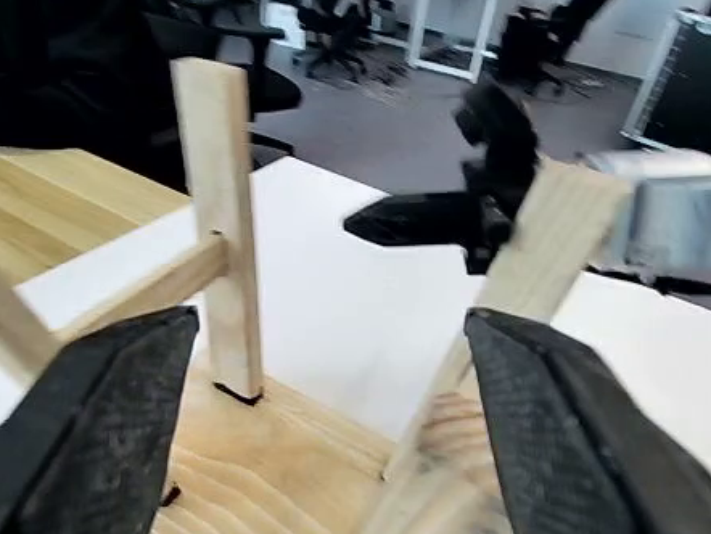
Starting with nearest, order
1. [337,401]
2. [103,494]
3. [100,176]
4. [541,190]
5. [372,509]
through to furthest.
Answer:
[103,494] → [541,190] → [372,509] → [337,401] → [100,176]

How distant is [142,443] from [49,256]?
509 mm

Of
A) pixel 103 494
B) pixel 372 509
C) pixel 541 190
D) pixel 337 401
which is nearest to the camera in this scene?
pixel 103 494

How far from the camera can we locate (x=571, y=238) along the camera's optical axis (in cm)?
22.3

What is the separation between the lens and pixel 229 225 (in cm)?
25.0

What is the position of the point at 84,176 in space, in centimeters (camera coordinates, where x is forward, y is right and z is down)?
(63.1, -36.3, -12.2)

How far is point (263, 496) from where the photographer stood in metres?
0.288

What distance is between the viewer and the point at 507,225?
243 millimetres

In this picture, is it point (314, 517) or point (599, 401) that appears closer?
point (599, 401)

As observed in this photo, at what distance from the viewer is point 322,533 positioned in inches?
10.98

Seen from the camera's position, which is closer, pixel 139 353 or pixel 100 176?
pixel 139 353

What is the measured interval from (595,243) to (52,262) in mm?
493

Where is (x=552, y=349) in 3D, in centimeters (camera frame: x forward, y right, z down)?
(7.5, 2.9, 1.2)

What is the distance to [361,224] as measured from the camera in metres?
0.277

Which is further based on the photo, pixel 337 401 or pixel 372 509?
pixel 337 401

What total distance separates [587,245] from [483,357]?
0.148 metres

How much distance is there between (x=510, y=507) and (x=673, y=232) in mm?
223

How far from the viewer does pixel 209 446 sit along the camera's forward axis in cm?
30.7

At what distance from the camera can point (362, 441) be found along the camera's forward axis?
0.339 m

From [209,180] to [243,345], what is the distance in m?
0.114

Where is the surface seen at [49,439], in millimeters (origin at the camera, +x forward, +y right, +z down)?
(54, -35, 20)

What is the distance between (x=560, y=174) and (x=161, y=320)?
19.5 cm

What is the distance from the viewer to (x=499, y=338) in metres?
0.086
